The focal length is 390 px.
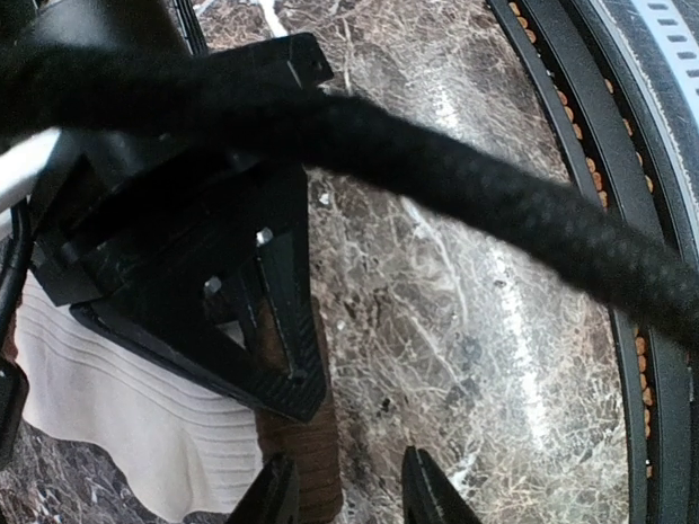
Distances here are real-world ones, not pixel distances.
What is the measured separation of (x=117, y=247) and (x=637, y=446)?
0.664 feet

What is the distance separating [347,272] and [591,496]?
0.148 m

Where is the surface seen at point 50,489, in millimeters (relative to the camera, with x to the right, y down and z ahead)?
(-171, 131, 148)

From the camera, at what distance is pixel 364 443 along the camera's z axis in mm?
138

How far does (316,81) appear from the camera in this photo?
79 mm

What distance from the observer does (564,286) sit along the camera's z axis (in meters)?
0.134

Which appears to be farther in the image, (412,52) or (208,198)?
(412,52)

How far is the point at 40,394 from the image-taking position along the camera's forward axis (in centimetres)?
14.6

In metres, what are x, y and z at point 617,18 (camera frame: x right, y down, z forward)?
(0.136, -0.123, 0.136)

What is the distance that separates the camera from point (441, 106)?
5.68 inches

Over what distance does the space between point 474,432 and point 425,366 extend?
0.034 m

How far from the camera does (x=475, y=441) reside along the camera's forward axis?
13.4 cm

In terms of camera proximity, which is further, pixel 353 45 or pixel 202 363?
pixel 353 45

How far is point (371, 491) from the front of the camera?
13.6 cm

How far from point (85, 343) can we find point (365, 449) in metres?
0.135

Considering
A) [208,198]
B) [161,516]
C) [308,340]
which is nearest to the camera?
[208,198]

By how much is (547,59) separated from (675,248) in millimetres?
103

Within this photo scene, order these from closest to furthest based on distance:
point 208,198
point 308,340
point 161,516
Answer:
point 208,198 < point 308,340 < point 161,516

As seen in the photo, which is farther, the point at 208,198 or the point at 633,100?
the point at 633,100

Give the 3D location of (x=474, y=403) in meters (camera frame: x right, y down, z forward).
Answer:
(0.047, 0.054, 0.135)

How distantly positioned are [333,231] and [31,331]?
16.3 centimetres

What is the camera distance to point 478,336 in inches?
5.39

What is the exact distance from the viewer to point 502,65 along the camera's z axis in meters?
0.143
